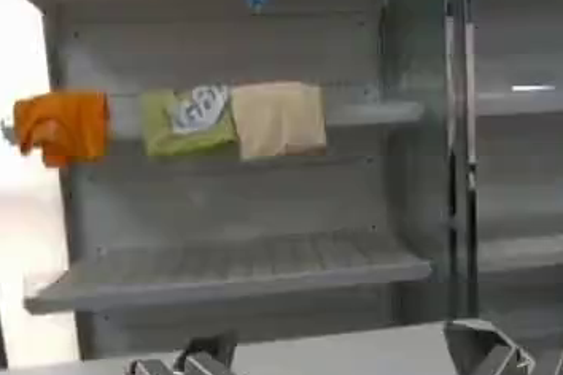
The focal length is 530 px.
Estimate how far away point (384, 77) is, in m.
1.534
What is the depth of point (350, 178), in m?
1.557
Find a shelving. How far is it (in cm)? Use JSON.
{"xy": [123, 278], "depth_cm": 124.2}
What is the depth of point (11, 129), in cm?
111.4
